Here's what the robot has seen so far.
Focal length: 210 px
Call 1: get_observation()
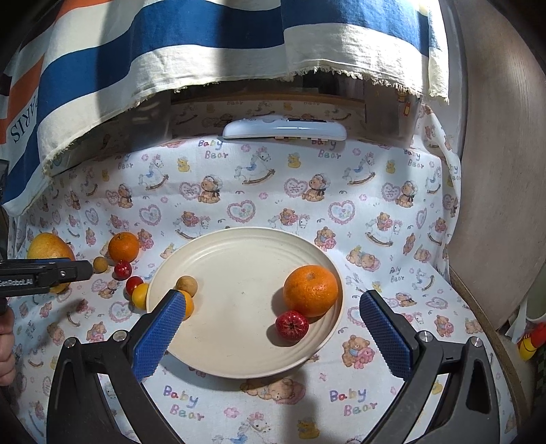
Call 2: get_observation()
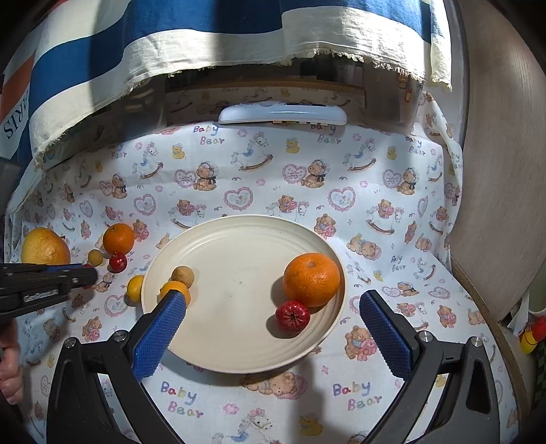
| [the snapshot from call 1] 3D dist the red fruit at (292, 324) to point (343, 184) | 18 cm |
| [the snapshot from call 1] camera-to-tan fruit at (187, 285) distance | 20 cm |
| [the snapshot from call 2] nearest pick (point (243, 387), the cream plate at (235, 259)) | Point (243, 387) |
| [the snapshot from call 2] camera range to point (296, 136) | 22 cm |
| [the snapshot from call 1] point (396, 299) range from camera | 24 cm |
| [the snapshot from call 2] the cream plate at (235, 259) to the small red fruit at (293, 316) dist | 10 cm |
